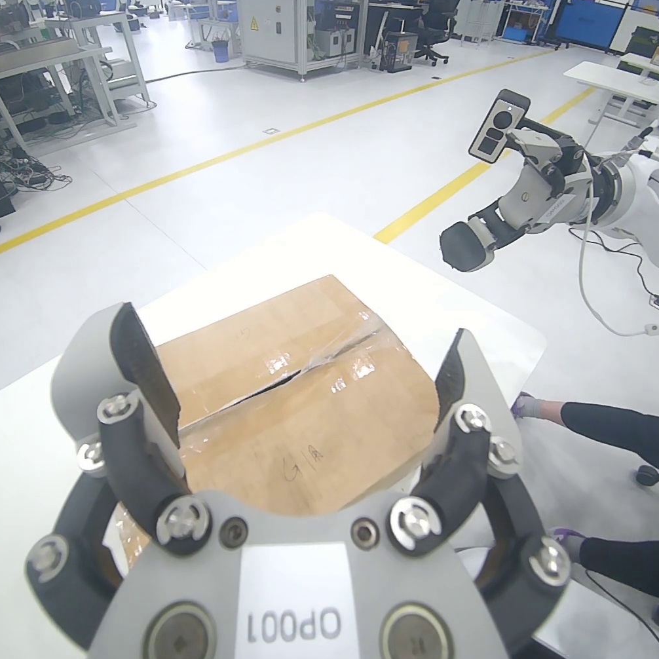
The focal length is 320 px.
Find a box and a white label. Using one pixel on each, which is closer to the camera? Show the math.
Box: at (306, 407), depth: about 30.3 cm
White label: at (297, 616), depth: about 4.9 cm
Compare the depths: 4.9 < 30.3
Closer to the camera: white label
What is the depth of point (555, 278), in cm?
159.9
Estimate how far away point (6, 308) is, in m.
1.44
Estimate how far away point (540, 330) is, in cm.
138.8
